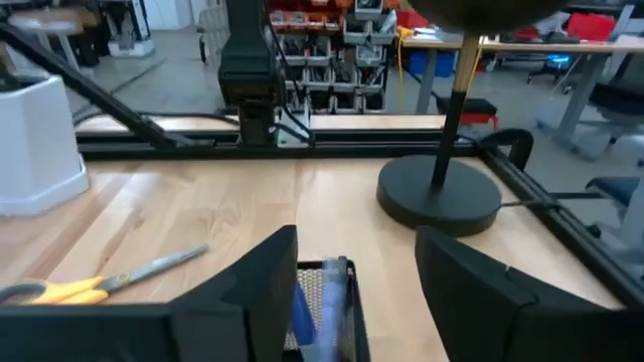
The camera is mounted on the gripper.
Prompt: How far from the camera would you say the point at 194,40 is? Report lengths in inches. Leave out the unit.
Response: 194.9

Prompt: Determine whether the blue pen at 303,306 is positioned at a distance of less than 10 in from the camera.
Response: yes

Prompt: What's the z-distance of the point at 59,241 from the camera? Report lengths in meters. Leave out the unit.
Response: 0.350

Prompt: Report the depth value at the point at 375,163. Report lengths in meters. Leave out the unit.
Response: 0.505

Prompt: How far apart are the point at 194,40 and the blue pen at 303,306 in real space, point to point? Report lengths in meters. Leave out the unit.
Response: 5.627

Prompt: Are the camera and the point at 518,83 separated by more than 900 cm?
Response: no

